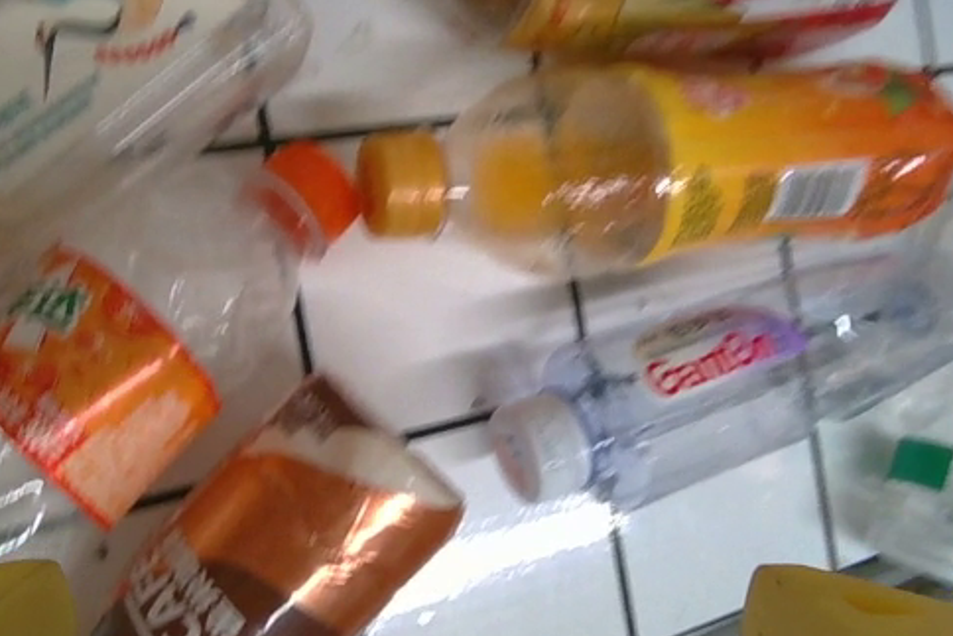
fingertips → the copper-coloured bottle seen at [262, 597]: 0.096 m
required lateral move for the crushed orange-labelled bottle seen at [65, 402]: left
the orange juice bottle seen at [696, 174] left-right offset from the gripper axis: right 0.083 m
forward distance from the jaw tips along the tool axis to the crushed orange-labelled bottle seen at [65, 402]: 0.072 m
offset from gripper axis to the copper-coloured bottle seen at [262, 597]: left 0.032 m, down 0.065 m
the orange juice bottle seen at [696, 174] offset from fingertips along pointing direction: 0.147 m
